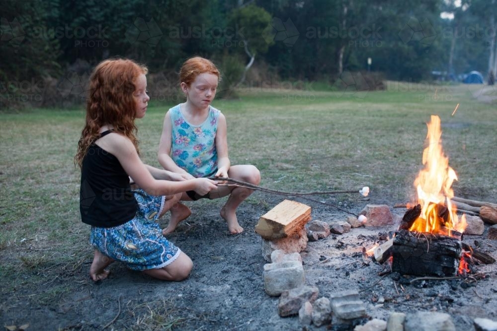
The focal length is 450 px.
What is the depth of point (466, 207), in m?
3.506
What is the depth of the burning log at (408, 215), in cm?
261.5
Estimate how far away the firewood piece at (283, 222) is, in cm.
275.2
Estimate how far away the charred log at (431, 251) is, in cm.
239.5
